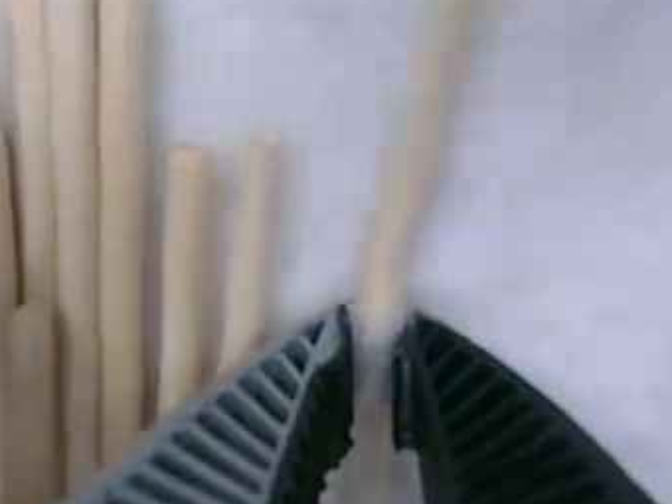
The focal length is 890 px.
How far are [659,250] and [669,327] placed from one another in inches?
0.46

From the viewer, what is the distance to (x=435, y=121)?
0.387 feet

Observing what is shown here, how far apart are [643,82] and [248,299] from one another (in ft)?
0.205

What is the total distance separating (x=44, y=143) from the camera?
0.407 ft

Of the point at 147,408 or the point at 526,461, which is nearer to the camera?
the point at 526,461

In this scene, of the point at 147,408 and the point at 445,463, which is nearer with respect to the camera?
the point at 445,463

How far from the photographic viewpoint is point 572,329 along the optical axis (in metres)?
0.126

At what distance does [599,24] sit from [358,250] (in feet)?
0.148

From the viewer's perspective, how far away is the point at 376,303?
0.422 feet

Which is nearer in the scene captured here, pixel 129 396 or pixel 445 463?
pixel 445 463

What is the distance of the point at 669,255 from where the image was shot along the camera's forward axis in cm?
11.9

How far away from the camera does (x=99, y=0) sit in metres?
0.118

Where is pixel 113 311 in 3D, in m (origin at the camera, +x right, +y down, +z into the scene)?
(-0.031, 0.008, 0.131)

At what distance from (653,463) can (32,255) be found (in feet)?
0.309

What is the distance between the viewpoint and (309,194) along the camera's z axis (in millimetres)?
125

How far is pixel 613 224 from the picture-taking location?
4.68 inches

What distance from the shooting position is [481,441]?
10.3cm

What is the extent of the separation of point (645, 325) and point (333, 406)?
4.5 centimetres

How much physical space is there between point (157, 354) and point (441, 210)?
47 mm

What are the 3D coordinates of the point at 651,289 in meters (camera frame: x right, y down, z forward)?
(0.044, 0.005, 0.121)

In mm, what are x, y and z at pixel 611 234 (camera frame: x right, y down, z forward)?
(38, -2, 119)
